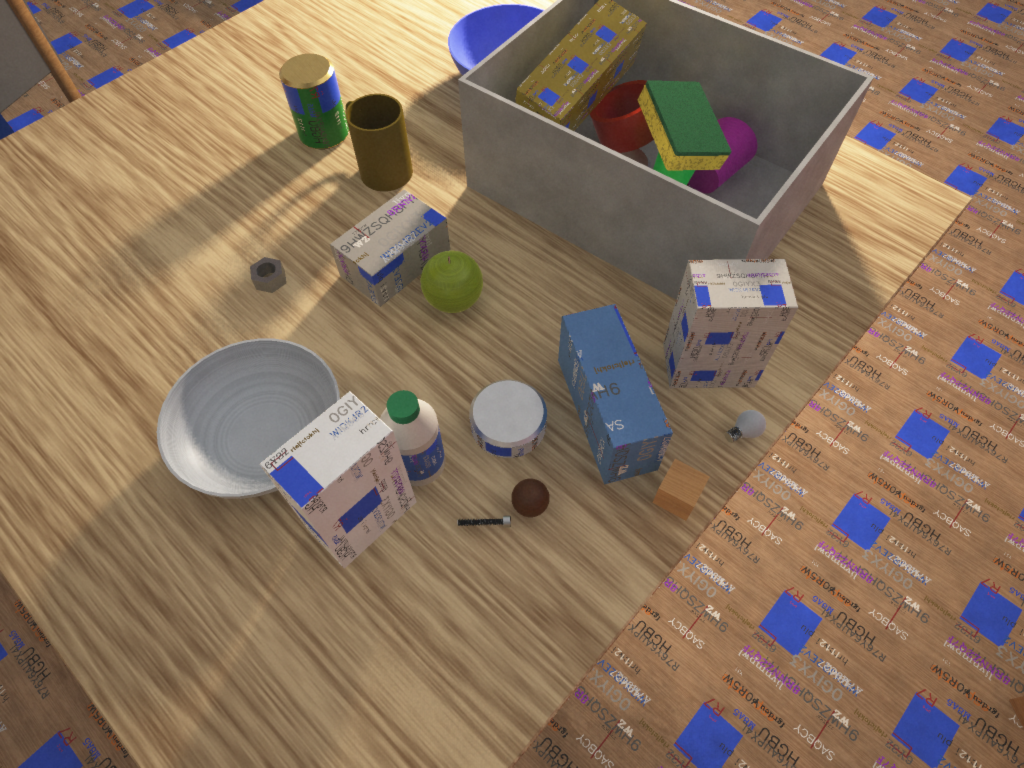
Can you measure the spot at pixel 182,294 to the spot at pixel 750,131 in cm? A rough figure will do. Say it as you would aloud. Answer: Seventy-eight centimetres
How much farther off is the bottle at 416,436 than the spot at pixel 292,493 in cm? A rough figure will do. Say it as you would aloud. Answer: Ten centimetres
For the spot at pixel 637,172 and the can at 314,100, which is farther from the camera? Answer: The can at 314,100
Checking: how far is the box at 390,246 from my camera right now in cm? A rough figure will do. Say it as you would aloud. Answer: Eighty-six centimetres
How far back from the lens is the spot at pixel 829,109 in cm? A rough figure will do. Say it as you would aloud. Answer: Ninety-one centimetres
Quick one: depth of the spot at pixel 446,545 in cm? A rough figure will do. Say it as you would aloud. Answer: Seventy-three centimetres
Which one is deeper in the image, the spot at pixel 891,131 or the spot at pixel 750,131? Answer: The spot at pixel 891,131
